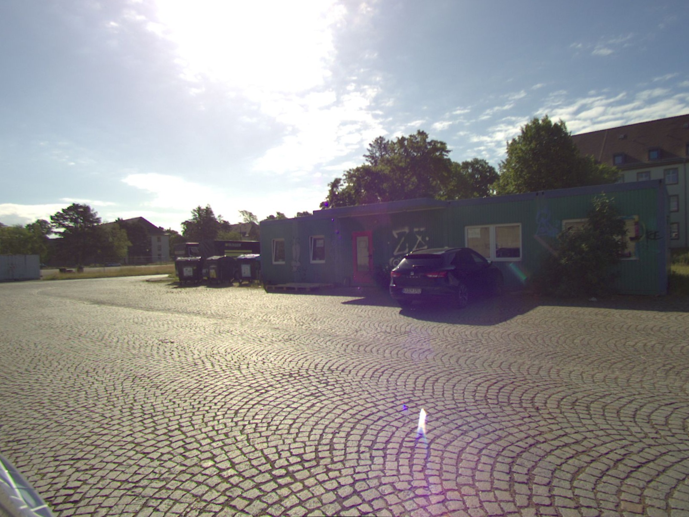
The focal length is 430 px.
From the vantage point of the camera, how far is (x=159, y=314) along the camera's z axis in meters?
12.3

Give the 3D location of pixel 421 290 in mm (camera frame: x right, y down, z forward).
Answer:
(1735, 694, 9645)

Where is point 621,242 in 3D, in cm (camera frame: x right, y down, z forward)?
(769, -44, 1192)

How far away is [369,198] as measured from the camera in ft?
131

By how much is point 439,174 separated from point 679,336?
35.0 meters

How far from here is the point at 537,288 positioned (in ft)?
40.0

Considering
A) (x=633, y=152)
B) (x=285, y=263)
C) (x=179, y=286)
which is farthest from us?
(x=633, y=152)

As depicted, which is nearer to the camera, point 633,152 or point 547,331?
point 547,331

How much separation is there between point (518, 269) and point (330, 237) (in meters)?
7.70

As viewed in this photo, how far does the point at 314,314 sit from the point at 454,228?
251 inches

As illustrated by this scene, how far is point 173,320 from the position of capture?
1084cm

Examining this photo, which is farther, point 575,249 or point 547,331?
point 575,249

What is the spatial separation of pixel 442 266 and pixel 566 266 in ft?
11.6

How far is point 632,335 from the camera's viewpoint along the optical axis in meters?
6.89

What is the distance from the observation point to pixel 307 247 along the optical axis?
18.9 m

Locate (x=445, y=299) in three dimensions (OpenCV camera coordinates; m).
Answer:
(2.28, 0.90, 9.78)

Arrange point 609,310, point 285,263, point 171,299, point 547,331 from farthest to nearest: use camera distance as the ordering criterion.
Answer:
point 285,263
point 171,299
point 609,310
point 547,331

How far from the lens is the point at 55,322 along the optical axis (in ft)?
35.3

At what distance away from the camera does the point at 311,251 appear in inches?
745

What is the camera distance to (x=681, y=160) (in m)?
54.6

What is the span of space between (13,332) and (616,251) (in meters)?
14.7

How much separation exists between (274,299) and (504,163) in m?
30.2

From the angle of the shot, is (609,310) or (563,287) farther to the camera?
(563,287)
